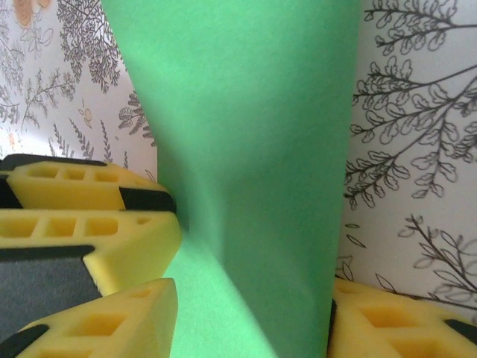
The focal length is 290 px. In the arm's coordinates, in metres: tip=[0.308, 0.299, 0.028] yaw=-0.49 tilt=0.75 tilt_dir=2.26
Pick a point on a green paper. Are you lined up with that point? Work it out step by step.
Green paper: at (242, 82)
Spot straight below the gripper: (248, 286)
Error right in the picture ~ 0.000 m
Error up in the picture ~ 0.064 m
Picture right, in the arm's axes = (cos(yaw), sin(yaw)) = (cos(-0.49), sin(-0.49)) = (0.882, -0.471)
Picture up, in the arm's axes = (-sin(yaw), cos(yaw)) = (0.471, 0.882)
Move = error right * picture right + error up * picture up = 0.000 * (0.882, -0.471) + 0.064 * (0.471, 0.882) = (0.030, 0.056) m
Goal = tip + move = (0.308, 0.299) + (0.030, 0.056) = (0.338, 0.355) m
Distance to move = sqrt(0.030**2 + 0.056**2) = 0.064 m
Lined up (within 0.02 m)? 0.064 >= 0.02, so no
